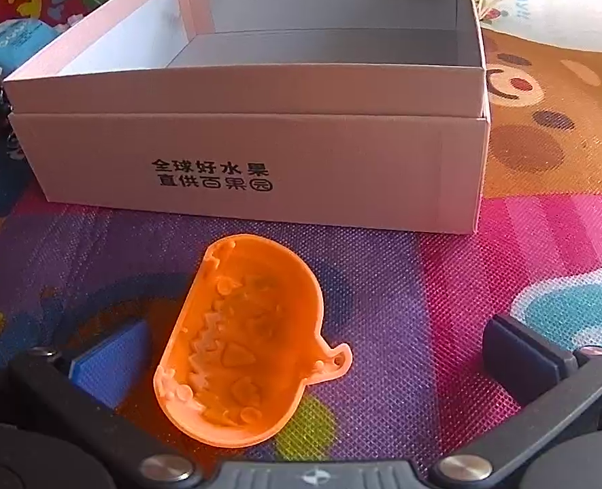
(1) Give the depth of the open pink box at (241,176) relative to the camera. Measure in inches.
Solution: It's about 7.3in away.
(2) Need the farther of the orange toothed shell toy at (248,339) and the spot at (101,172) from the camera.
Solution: The spot at (101,172) is deeper.
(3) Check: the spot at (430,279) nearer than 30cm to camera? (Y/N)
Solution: Y
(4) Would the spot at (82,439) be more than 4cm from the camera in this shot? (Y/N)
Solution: Y
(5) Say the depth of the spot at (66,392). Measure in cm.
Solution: Estimated at 7.7cm.
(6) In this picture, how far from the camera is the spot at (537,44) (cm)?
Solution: That's 32.3cm.
